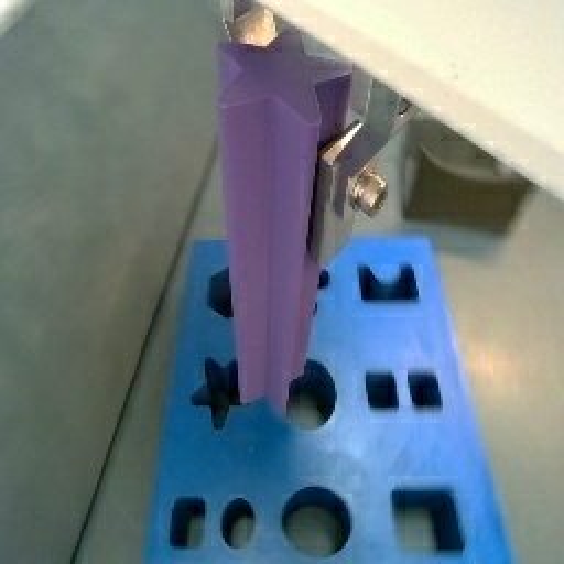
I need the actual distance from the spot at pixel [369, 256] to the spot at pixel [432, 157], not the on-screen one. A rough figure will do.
approximately 118mm
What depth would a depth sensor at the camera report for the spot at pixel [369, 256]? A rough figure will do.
approximately 320mm
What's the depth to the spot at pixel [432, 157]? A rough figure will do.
approximately 357mm
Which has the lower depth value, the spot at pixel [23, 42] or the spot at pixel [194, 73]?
the spot at pixel [23, 42]
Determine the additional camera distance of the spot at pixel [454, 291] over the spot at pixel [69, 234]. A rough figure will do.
approximately 57mm
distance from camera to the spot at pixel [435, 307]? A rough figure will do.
approximately 293mm
